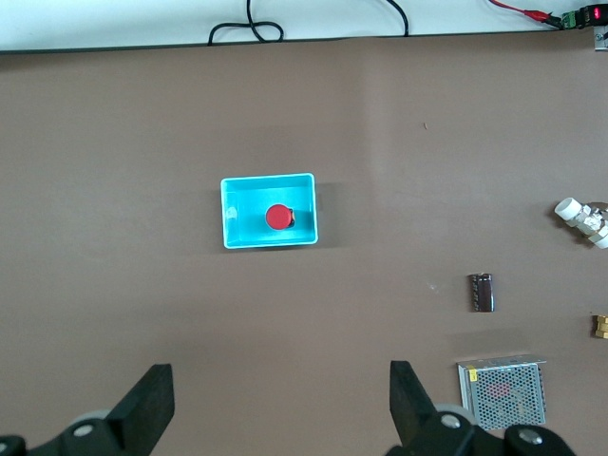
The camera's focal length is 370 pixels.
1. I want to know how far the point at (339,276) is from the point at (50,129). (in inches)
Roughly 22.5 in in a straight line.
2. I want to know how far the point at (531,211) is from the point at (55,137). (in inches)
Roughly 32.9 in in a straight line.
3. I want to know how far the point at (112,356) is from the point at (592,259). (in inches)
Roughly 32.9 in in a straight line.
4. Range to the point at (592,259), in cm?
About 61.4 cm.
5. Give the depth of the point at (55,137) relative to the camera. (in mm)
I'd estimate 646 mm.
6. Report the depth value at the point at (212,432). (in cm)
It's 62.4 cm away.
